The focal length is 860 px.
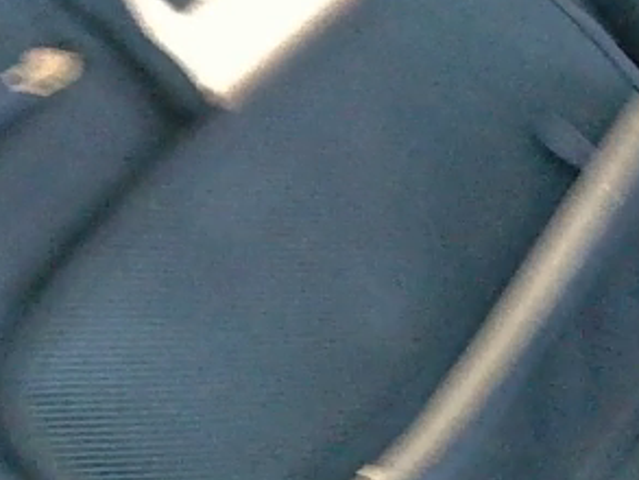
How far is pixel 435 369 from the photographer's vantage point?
0.927ft

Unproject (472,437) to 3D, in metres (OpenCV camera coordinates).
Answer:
(0.049, 0.064, 0.283)

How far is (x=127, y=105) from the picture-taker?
0.276m

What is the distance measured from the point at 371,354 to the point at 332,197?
0.175 feet

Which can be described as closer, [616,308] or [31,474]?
[31,474]

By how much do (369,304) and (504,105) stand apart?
9.3 centimetres

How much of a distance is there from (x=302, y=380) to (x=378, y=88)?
0.107m

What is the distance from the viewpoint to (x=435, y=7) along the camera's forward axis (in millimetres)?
319

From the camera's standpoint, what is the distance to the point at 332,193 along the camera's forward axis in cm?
28.8

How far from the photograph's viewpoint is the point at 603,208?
314 millimetres

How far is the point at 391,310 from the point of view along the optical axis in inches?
11.16

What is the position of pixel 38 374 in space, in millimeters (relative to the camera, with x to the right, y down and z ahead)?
(-82, 39, 244)

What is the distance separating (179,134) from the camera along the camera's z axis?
281 millimetres

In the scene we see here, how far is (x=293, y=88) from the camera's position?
29.4 centimetres

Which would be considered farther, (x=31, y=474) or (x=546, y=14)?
(x=546, y=14)

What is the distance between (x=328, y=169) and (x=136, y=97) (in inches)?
2.69

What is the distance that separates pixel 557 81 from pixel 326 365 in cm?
14.1

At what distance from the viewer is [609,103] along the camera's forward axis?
327mm

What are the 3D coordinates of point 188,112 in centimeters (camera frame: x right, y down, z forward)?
(-4.4, -4.2, 28.1)

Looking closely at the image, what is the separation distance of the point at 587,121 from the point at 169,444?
0.191 m
